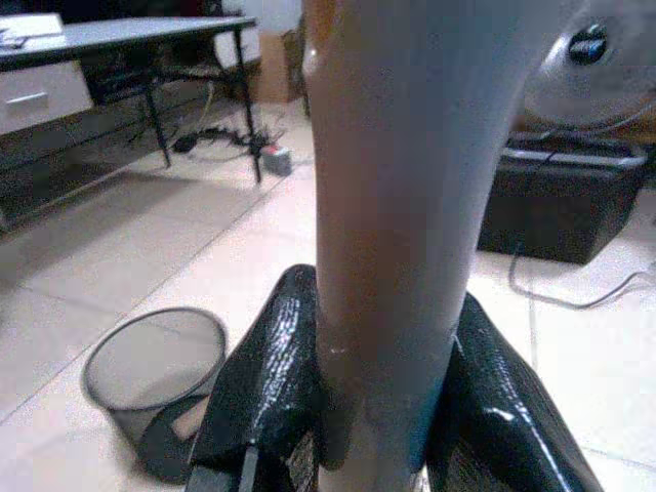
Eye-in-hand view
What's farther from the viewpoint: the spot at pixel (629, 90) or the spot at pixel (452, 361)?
the spot at pixel (629, 90)
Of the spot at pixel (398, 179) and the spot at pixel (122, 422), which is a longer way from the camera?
the spot at pixel (122, 422)
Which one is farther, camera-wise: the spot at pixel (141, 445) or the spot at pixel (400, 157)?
the spot at pixel (141, 445)
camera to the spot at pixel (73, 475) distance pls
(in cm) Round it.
80 cm
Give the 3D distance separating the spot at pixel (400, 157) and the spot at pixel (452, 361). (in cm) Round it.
3 cm
